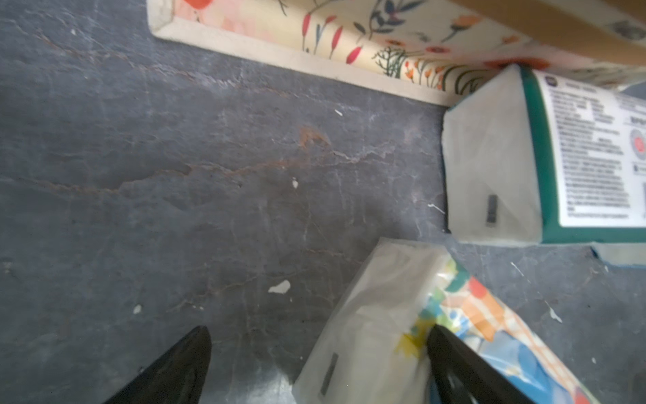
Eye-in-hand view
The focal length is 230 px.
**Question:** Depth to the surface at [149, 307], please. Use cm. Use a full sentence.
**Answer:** The camera sees the surface at [149, 307] at a depth of 10.4 centimeters.

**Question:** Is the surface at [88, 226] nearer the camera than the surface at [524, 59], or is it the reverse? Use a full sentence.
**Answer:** Comparing the surface at [88, 226] with the surface at [524, 59], the nearer to the camera is the surface at [88, 226].

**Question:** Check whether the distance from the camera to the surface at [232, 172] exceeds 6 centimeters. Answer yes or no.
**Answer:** yes

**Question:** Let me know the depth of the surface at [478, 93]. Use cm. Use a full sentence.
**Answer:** The distance from the camera to the surface at [478, 93] is 14.3 centimeters.

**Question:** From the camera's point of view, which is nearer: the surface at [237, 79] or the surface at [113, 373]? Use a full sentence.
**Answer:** Out of the surface at [237, 79] and the surface at [113, 373], closest to the camera is the surface at [113, 373].

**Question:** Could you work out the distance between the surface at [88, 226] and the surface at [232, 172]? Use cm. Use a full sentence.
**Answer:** Measured in 3D, the distance from the surface at [88, 226] to the surface at [232, 172] is 6.5 centimeters.

